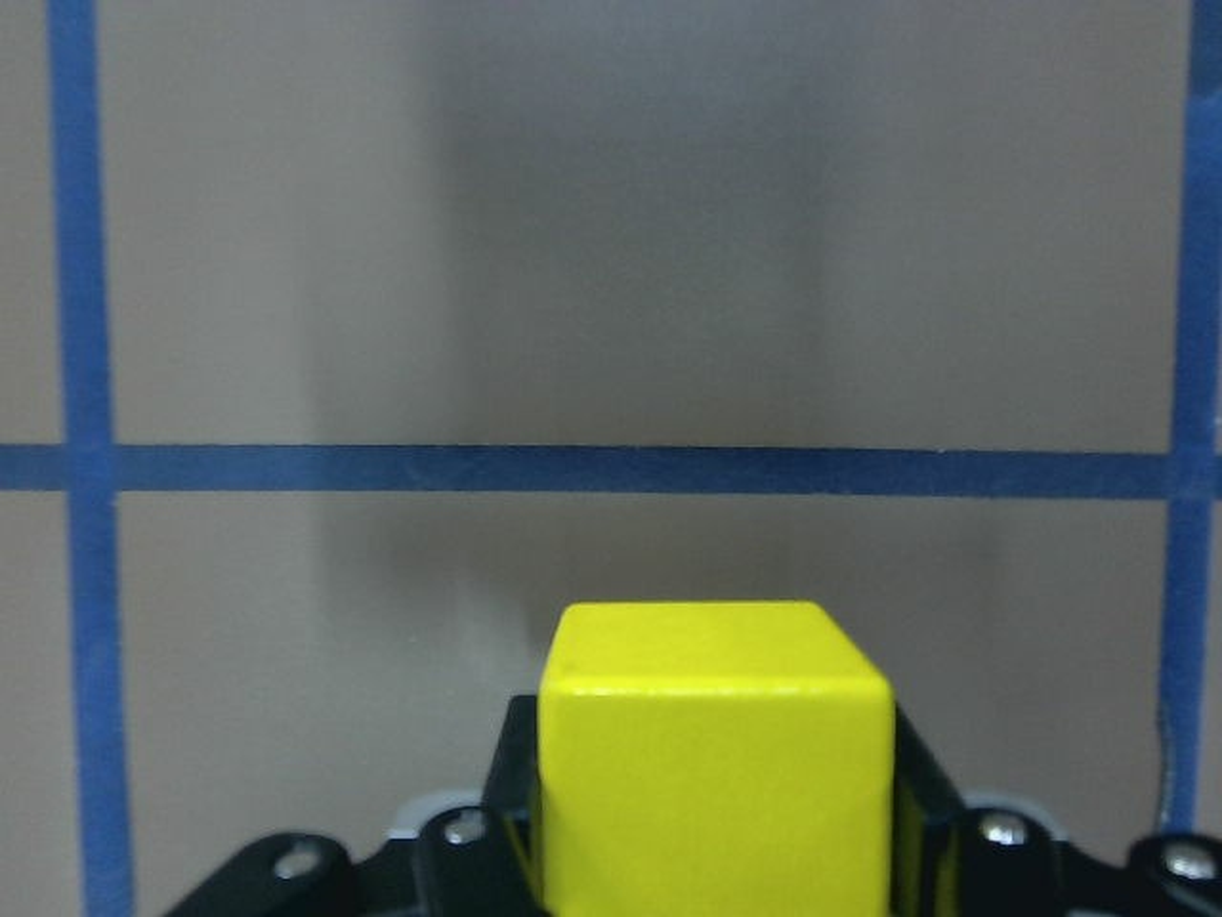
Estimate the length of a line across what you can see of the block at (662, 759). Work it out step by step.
Physical size ≈ 5.2 cm
Edge pixels: (539, 759), (892, 759)
Apparent size = 892 − 539 = 353 px
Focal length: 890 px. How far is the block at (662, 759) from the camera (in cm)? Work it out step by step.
Distance = focal length × physical size ÷ apparent size = 890 × 5.2 ÷ 353 = 13.1 cm
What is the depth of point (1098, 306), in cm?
20.8
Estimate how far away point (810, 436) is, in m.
0.21
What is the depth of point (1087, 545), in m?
0.21
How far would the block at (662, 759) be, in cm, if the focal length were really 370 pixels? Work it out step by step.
Distance = focal length × physical size ÷ apparent size = 370 × 5.2 ÷ 353 = 5.5 cm
